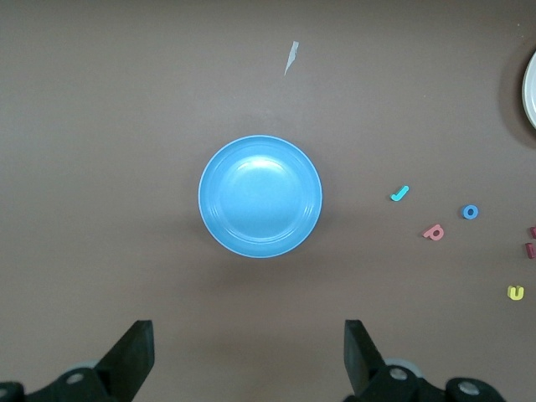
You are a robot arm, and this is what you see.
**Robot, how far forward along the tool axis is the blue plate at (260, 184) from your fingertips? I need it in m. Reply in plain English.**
The axial distance from the jaws to the blue plate is 0.378 m.

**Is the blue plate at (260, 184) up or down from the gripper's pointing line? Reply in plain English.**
In the end effector's frame, the vertical direction toward the blue plate at (260, 184) is up.

